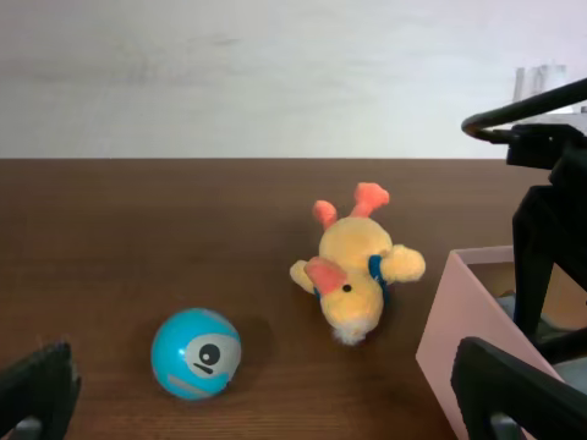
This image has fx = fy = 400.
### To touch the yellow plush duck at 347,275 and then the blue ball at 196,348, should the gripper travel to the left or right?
left

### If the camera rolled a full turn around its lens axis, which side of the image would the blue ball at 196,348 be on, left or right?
left

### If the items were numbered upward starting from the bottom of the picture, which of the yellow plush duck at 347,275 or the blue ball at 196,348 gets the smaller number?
the blue ball

